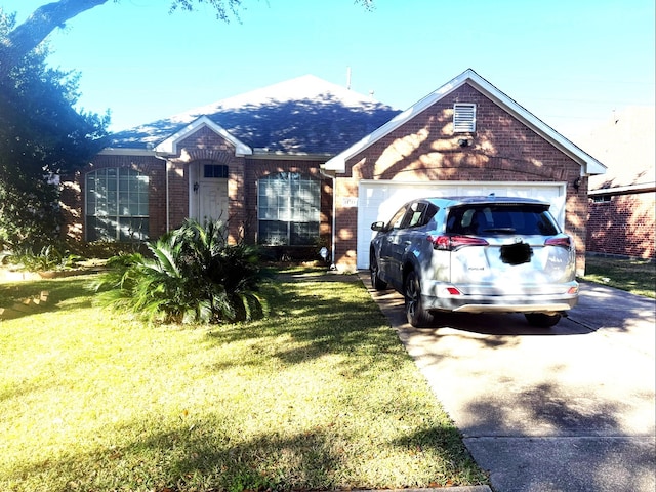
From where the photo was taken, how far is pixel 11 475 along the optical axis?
2766mm

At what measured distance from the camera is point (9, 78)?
33.5ft

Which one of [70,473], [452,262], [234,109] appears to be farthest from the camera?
[234,109]

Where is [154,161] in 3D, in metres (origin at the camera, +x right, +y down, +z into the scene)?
(-5.44, -2.65, 14.59)

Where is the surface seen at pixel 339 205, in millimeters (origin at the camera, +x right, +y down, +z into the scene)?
(309, -1062, 12234)

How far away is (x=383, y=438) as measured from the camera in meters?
3.30

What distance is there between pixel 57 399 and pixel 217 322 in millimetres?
2706

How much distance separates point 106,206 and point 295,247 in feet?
20.0

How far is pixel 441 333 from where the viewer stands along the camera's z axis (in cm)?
624

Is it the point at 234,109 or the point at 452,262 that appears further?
the point at 234,109

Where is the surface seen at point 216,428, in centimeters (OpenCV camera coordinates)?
(-80, 132, 337)

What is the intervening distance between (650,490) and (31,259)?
12190 mm

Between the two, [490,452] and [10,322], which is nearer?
[490,452]

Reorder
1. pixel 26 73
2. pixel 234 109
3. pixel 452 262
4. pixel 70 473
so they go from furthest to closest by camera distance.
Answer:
1. pixel 234 109
2. pixel 26 73
3. pixel 452 262
4. pixel 70 473

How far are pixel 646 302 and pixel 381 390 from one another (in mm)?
7094

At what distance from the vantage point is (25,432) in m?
3.28

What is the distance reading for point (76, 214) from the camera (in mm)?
14594

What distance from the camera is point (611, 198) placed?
19.4m

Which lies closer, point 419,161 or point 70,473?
point 70,473

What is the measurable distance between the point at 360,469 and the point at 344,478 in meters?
0.13

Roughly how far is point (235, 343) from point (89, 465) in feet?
8.70

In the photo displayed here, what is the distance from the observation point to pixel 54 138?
11.1 metres

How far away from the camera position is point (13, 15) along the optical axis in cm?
1085
